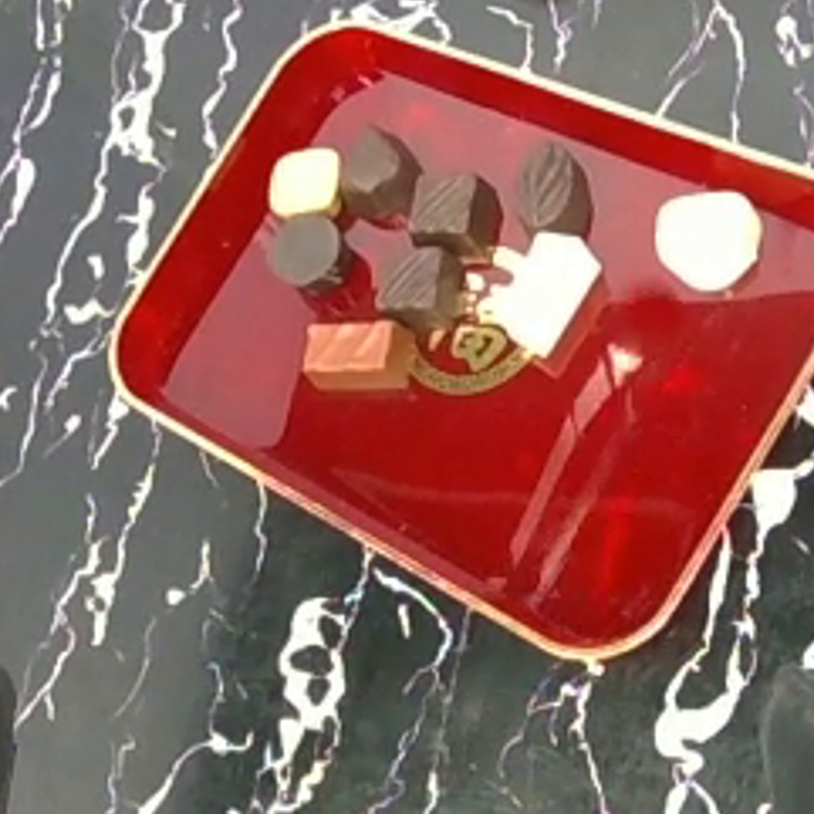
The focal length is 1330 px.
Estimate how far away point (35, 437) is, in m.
0.52
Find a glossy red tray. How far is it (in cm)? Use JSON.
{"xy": [562, 498], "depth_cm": 42.6}
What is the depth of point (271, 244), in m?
0.48
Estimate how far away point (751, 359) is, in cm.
41.3
